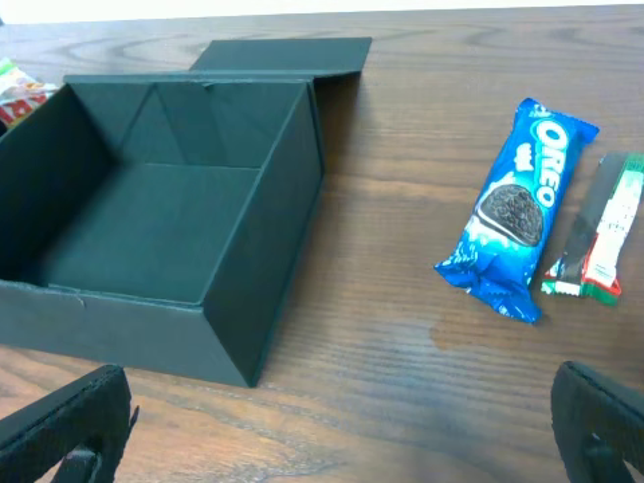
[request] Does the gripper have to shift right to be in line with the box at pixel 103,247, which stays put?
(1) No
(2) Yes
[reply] (1) No
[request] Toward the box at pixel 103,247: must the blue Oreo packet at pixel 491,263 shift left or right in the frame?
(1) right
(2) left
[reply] (2) left
